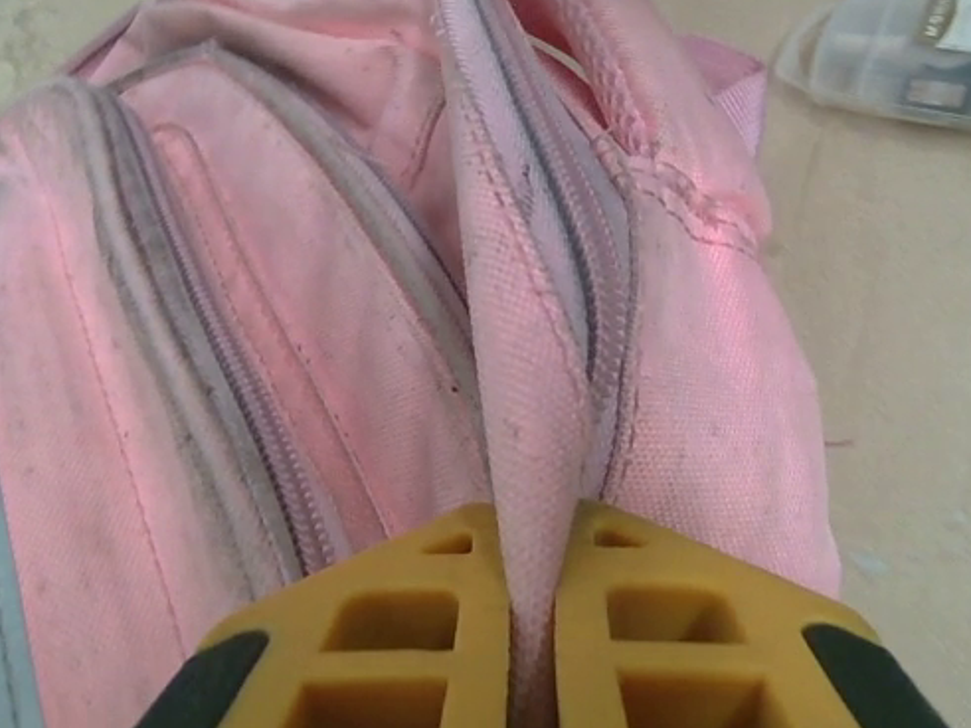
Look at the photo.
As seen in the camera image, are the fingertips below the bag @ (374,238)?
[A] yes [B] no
A
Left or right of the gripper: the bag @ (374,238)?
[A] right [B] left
B
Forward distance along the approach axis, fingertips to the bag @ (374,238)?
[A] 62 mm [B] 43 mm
A
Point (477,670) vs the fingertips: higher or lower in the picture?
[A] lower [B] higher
A
